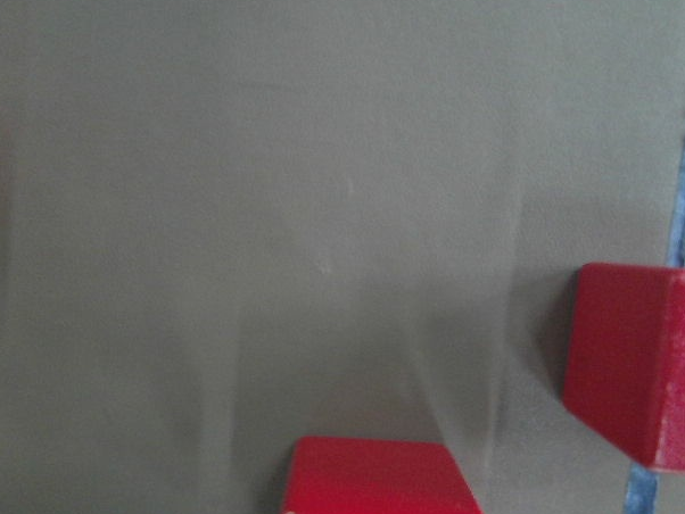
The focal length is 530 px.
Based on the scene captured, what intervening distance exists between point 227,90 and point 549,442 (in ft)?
0.514

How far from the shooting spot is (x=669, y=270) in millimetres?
129

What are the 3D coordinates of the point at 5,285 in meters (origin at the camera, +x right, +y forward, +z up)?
(-0.109, 0.172, -0.009)

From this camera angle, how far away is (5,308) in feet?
0.565

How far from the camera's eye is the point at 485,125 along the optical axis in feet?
0.566

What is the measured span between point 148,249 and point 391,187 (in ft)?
0.268

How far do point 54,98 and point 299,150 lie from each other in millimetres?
81

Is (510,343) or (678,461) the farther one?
(510,343)

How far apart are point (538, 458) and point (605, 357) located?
0.151 ft

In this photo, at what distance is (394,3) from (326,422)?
138 millimetres

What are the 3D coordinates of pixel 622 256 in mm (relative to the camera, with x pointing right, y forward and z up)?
(92, 174, 0)

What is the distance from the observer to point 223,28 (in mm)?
171

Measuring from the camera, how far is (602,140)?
0.173m

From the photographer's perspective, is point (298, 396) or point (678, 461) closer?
point (678, 461)

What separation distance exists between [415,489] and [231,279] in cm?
8.5

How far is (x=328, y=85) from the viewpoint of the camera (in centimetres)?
17.2

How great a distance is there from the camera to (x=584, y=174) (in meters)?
0.173

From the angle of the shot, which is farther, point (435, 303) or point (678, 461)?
point (435, 303)

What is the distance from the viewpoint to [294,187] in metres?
0.172

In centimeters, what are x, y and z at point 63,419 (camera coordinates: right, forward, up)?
(-9.1, 17.3, -5.3)

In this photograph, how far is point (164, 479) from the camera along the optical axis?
0.174 m
